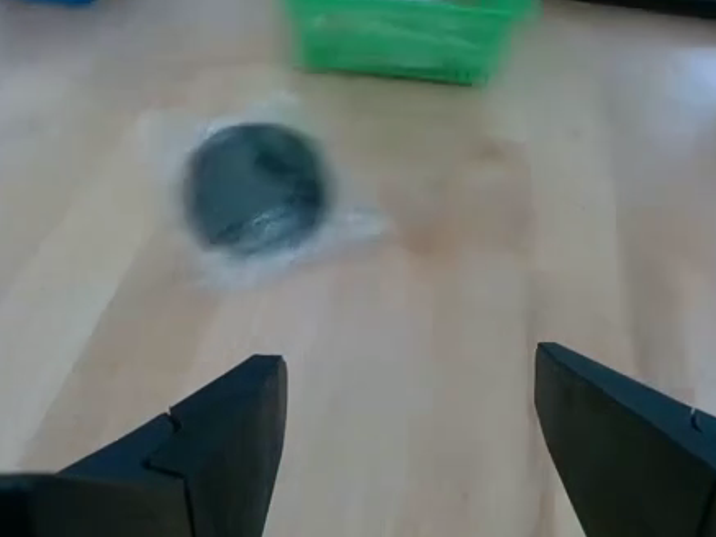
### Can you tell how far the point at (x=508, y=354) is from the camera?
The camera is 23 centimetres from the point at (x=508, y=354).

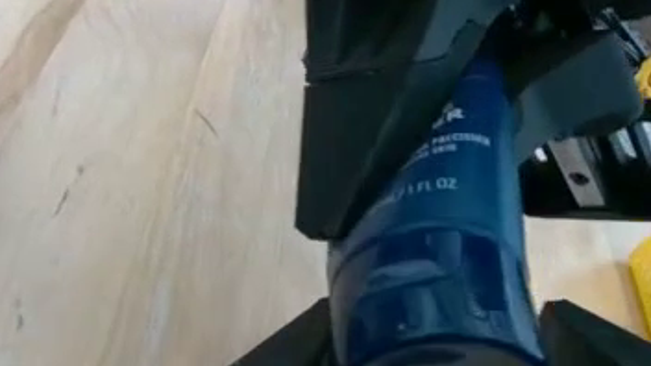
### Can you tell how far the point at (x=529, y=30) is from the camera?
The camera is 14 centimetres from the point at (x=529, y=30).

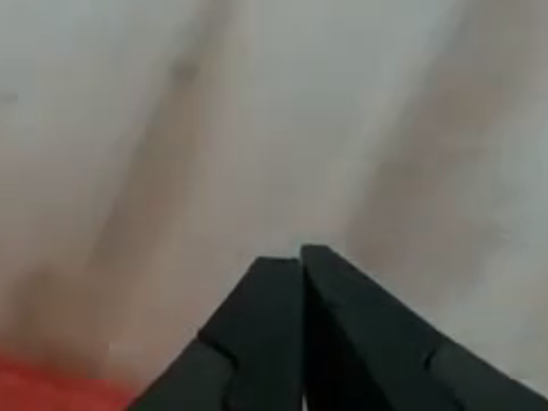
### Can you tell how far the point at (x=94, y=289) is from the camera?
The camera is 16 centimetres from the point at (x=94, y=289).

